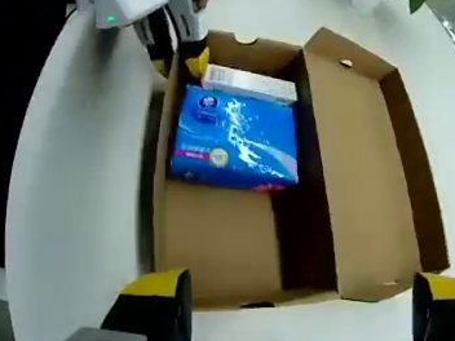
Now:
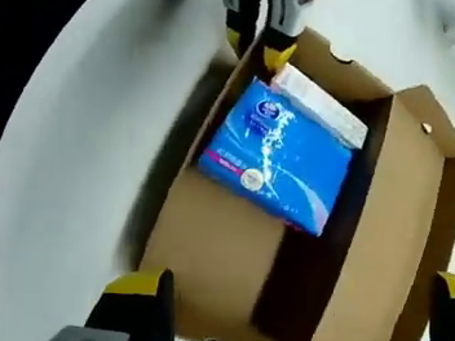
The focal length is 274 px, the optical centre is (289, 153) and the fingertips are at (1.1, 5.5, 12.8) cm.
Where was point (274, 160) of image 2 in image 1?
[230, 136]
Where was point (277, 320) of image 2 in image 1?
[303, 273]
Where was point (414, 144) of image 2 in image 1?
[340, 80]
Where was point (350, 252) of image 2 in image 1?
[326, 180]
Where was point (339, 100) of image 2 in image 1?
[261, 73]
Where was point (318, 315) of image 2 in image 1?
[331, 248]
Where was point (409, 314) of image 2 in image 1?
[420, 219]
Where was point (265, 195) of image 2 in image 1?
[237, 168]
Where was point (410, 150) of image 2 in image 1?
[339, 86]
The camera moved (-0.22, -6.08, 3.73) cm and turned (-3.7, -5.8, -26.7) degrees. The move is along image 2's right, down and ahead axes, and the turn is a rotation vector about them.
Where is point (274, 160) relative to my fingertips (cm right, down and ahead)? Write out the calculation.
Match in image 1: (230, 136)
Lens distortion: small
With the camera's turn undone = (230, 136) rotated by (3.7, 5.8, 26.7) degrees = (275, 101)
Disparity in y = 101 − 160 = -59 px
Pixels from centre = 101 − 153 = -52 px
Depth = (focal length × move down − pixels from centre × move ahead) ÷ disparity = (274 × (-6.08) − (-52) × 3.73) ÷ (-59) = (-1665.92 − (-193.96)) ÷ (-59) = -1471.96 ÷ (-59) = 24.9 cm
Right of the camera = (x − centre x) × depth ÷ focal length = (274 − 289) × 24.9 ÷ 274 = -1.4 cm
Down from the camera = (y − centre y) × depth ÷ focal length = (160 − 153) × 24.9 ÷ 274 = 0.6 cm
Offset = (right, down, depth) − fingertips = (-1.4, 0.6, 24.9) − (1.1, 5.5, 12.8) = (-2.5, -4.9, 12.1) cm
If I closed now, would that point be between the fingertips? no
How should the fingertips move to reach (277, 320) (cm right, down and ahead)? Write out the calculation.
Match in image 1: (303, 273)
Lens distortion: too large to triangulate
Estimated depth ≈ 24.3 cm
Right of the camera ≈ -1.3 cm
Down from the camera ≈ 17.2 cm
Offset = (right, down, depth) − fingertips = (-1.3, 17.2, 24.3) − (1.1, 5.5, 12.8) = (-2.4, 11.7, 11.5) cm
If I closed now, would that point be between the fingertips? no
